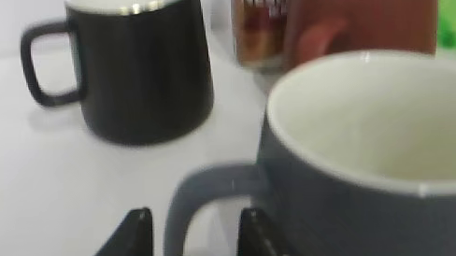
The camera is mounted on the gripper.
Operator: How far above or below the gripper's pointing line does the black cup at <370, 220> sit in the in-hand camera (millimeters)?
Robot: up by 4 millimeters
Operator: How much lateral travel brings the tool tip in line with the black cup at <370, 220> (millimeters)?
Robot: right by 47 millimeters
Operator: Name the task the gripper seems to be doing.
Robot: Grasping a mug by its handle
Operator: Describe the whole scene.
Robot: A dark grey mug with a pale interior stands close to the camera on a white surface, with two dark gripper fingertips near its handle. A black mug stands behind it to the left, and a reddish-brown mug is partly visible at the top right. Next to that is a brown container with lettering, and something bright green shows at the right edge.
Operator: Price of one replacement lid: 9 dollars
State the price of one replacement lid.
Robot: One replacement lid costs 9 dollars.
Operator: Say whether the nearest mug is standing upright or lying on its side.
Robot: The nearest mug is standing upright.
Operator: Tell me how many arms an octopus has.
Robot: An octopus has eight arms.
